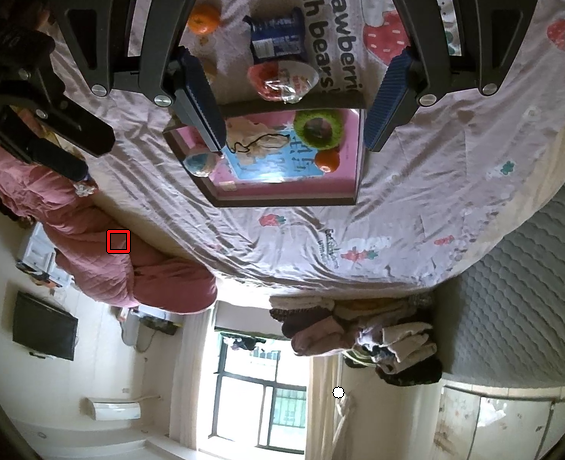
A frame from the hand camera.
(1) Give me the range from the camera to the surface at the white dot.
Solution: Approximately 217.5 cm.
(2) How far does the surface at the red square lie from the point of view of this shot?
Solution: Approximately 67.0 cm.
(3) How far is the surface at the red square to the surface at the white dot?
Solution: Approximately 264.1 cm.
